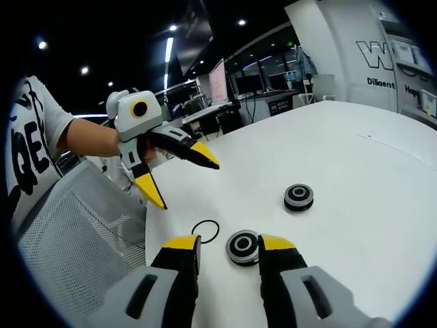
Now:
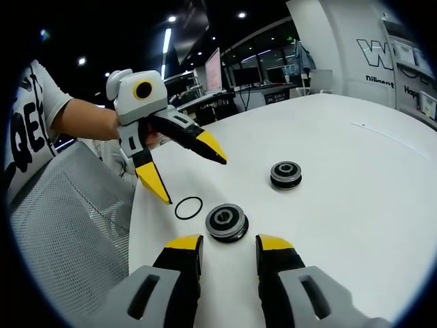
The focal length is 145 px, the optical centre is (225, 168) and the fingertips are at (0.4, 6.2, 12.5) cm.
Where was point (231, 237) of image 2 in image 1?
[250, 262]
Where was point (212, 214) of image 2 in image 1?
[231, 240]
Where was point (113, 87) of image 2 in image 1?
[113, 107]
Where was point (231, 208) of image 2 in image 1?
[249, 235]
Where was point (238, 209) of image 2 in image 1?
[256, 235]
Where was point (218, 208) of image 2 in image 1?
[238, 235]
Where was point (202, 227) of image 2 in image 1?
[221, 251]
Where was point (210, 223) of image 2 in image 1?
[230, 248]
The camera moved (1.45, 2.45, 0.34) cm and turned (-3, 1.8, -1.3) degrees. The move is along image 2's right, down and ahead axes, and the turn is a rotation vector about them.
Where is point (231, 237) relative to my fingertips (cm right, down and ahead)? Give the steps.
In image 1: (250, 262)
Lens distortion: too large to triangulate
Estimated depth ≈ 12.9 cm
Right of the camera ≈ 0.6 cm
Down from the camera ≈ 6.7 cm
From the fingertips = (right, down, depth) − fingertips = (0.6, 6.7, 12.9) − (0.4, 6.2, 12.5) = (0.2, 0.5, 0.4) cm
Would the fingertips close on that exact spot? yes
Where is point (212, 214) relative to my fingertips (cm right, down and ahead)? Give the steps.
In image 1: (231, 240)
Lens distortion: too large to triangulate
Estimated depth ≈ 15.0 cm
Right of the camera ≈ -1.4 cm
Down from the camera ≈ 5.0 cm
From the fingertips = (right, down, depth) − fingertips = (-1.4, 5.0, 15.0) − (0.4, 6.2, 12.5) = (-1.8, -1.2, 2.5) cm
Would the fingertips close on that exact spot? no
